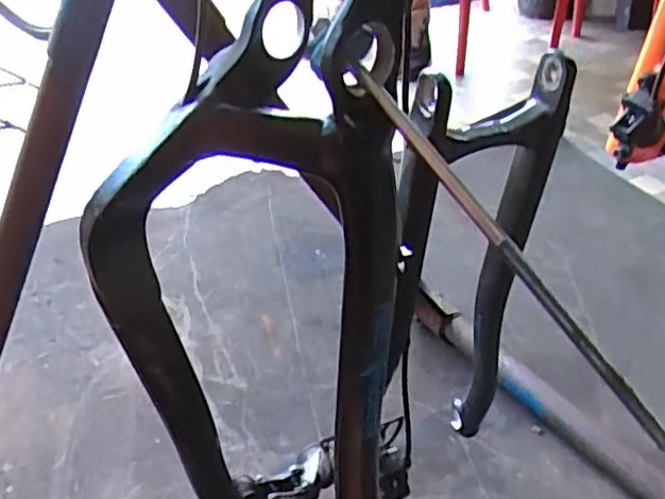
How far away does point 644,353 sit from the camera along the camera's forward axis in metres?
0.954

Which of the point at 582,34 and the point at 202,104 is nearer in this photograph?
the point at 202,104

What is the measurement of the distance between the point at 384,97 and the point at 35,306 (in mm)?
913

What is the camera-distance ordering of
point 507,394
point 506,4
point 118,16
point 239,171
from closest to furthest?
point 118,16
point 507,394
point 239,171
point 506,4

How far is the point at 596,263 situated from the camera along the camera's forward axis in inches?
44.18

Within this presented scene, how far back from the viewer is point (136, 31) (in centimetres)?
77.8

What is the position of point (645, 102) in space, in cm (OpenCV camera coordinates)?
(27.6, -13.0, 61.1)

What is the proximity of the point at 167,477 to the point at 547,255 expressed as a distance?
26.92 inches

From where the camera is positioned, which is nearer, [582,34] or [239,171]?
[239,171]

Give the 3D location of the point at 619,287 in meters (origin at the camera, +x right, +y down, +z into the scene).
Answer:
(0.443, 0.058, 1.069)

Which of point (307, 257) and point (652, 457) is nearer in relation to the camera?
point (652, 457)

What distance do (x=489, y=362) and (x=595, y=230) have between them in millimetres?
647

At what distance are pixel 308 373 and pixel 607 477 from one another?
0.388 meters

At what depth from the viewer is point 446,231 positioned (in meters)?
1.040

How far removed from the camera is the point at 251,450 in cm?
84.2

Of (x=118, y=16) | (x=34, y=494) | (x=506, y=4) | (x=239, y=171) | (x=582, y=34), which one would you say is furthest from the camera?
(x=506, y=4)

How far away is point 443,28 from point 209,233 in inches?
48.74

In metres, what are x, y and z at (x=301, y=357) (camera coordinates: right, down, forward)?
(-0.044, 0.151, 0.971)

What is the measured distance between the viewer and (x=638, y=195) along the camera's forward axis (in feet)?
4.162

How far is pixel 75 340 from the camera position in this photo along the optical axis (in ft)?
3.443

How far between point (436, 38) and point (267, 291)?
134.7cm

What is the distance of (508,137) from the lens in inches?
18.85

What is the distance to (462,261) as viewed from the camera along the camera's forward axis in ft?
3.528
